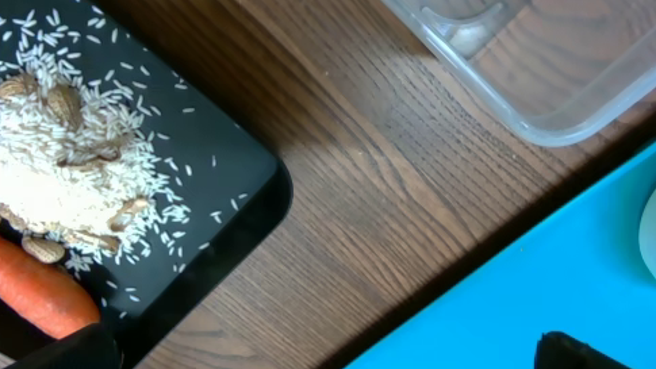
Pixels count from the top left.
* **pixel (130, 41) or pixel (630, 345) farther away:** pixel (630, 345)
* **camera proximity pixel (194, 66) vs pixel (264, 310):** pixel (194, 66)
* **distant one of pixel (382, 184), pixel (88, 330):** pixel (382, 184)
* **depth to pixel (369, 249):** 26.6 centimeters
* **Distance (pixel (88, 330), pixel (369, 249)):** 19.3 centimeters
